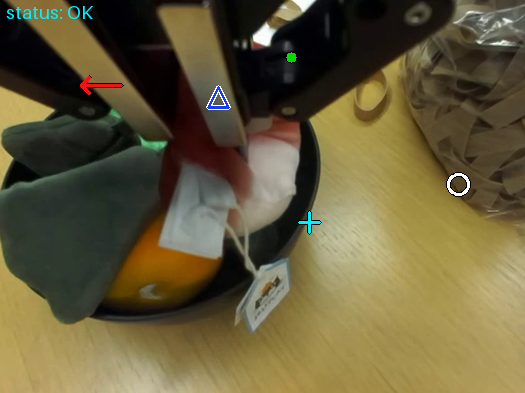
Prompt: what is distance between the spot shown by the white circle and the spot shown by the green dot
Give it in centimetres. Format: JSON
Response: {"answer_cm": 20.1}

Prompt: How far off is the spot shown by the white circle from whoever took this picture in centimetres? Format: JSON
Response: {"answer_cm": 26.4}

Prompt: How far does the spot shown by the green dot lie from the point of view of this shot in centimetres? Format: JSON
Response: {"answer_cm": 11.0}

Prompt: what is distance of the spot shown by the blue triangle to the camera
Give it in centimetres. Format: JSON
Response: {"answer_cm": 10.2}

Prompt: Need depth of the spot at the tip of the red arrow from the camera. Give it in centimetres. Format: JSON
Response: {"answer_cm": 10.8}

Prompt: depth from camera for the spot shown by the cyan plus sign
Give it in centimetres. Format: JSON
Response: {"answer_cm": 27.0}

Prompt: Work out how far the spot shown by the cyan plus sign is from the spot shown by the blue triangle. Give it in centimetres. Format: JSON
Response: {"answer_cm": 17.8}

